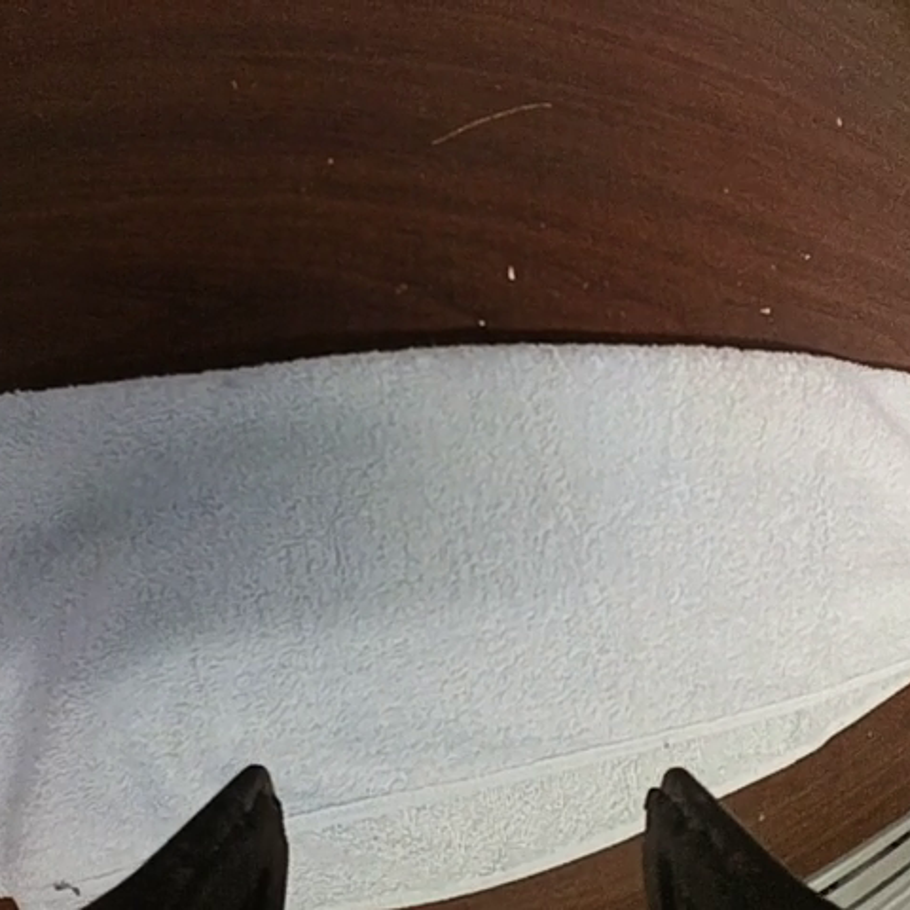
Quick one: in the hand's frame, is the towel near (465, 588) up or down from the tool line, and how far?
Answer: down 0.025 meters
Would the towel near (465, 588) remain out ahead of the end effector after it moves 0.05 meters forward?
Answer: yes
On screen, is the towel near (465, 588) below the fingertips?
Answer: no
